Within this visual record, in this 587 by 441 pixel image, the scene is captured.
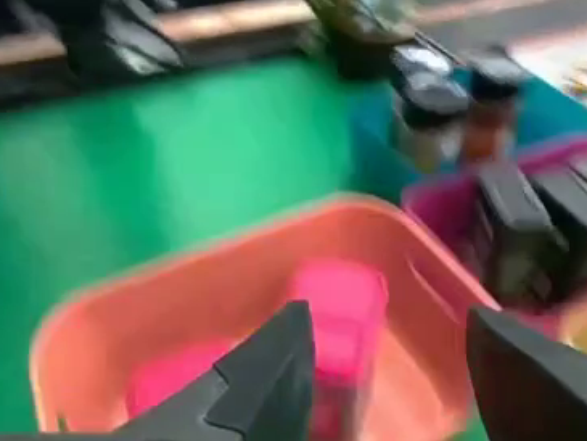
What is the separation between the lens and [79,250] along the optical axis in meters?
0.411

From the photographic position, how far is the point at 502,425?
83 mm

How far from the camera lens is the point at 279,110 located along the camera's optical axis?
56.2 cm

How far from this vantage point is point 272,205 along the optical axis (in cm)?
44.5

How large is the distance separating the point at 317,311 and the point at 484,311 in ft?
0.527

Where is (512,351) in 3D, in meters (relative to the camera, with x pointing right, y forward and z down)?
(0.034, 0.078, 0.020)

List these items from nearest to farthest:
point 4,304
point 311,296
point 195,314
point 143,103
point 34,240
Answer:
1. point 311,296
2. point 195,314
3. point 4,304
4. point 34,240
5. point 143,103

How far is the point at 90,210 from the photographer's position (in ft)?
1.467

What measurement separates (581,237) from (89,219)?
14.37 inches

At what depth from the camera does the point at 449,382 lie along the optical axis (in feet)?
0.983

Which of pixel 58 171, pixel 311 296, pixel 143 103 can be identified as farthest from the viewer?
pixel 143 103

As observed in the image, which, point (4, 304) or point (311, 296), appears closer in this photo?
point (311, 296)

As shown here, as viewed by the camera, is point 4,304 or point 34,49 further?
point 34,49

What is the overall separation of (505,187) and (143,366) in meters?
0.241

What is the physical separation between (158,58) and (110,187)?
8.41 inches

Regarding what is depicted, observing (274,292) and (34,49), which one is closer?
(274,292)

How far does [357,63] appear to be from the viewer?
22.75 inches

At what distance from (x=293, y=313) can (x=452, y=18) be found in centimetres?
326.9

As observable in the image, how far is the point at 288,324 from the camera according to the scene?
95 mm

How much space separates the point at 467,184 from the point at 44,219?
334 millimetres

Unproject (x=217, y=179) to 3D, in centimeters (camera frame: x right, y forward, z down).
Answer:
(-6.6, 47.2, -3.6)

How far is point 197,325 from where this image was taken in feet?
0.999

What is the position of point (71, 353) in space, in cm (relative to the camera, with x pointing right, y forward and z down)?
(-10.7, 26.1, 6.5)
